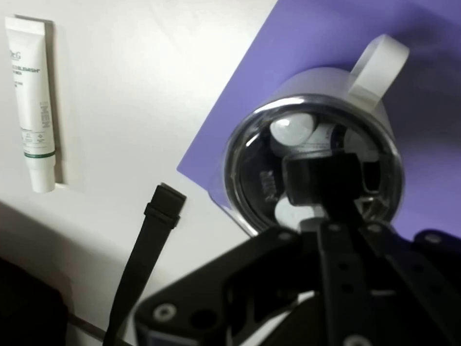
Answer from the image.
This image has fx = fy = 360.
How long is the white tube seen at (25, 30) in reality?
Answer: About 14.3 centimetres
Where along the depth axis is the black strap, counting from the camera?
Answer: About 31.6 centimetres
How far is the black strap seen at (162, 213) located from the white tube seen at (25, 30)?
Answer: About 17.5 centimetres
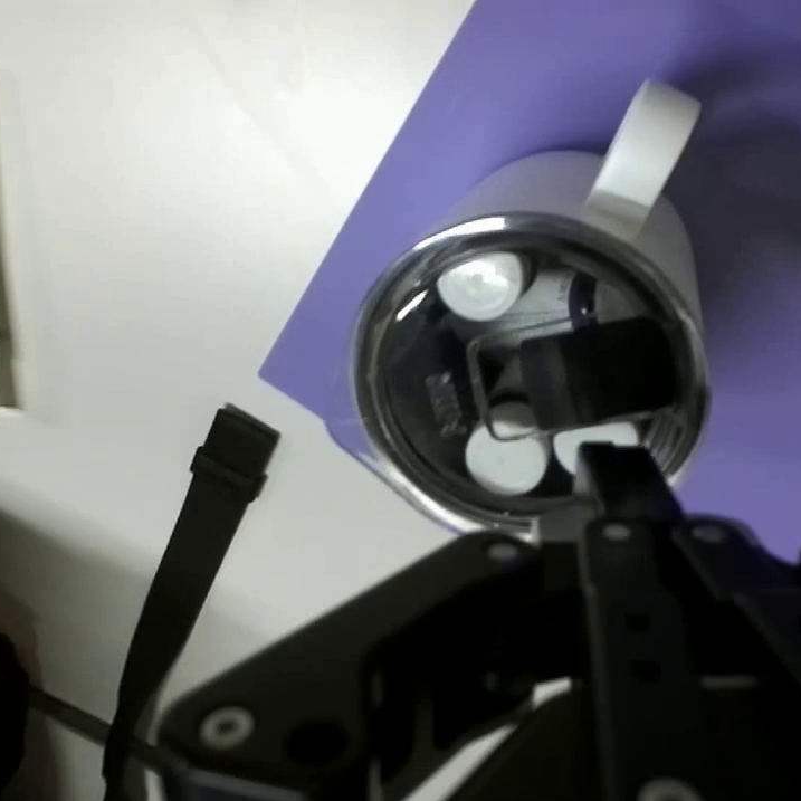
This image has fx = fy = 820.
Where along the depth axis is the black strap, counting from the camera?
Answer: About 34.0 centimetres
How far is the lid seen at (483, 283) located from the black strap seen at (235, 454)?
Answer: About 18.2 centimetres
